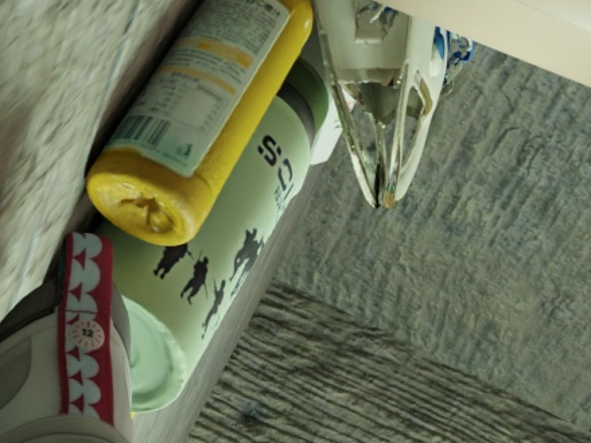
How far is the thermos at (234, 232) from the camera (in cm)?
64.8
